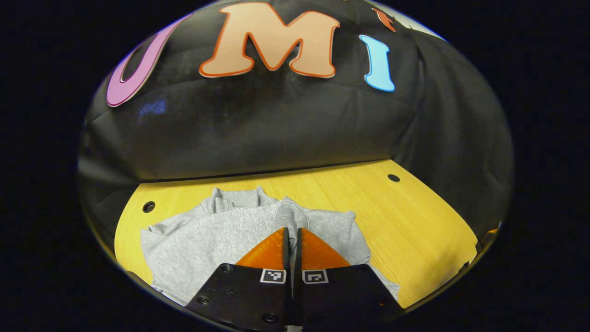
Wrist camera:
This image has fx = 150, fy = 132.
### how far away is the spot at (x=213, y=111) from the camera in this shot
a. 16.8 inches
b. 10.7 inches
b. 10.7 inches

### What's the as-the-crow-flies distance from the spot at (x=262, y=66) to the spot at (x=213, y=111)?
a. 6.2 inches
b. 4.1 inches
a. 6.2 inches

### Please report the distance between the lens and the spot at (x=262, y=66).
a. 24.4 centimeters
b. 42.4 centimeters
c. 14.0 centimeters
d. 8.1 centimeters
a. 24.4 centimeters

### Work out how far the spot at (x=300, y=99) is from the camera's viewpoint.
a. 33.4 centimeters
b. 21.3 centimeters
a. 33.4 centimeters

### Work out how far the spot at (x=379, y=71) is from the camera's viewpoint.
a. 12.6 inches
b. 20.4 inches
a. 12.6 inches

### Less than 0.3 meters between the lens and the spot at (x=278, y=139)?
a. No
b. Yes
a. No

